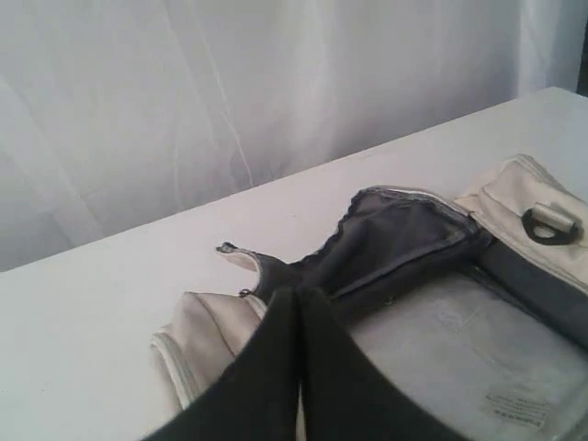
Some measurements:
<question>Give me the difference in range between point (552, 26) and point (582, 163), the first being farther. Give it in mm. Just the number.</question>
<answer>268</answer>
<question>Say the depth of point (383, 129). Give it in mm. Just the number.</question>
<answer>1019</answer>
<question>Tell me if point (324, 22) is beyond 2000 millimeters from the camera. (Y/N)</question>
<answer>N</answer>
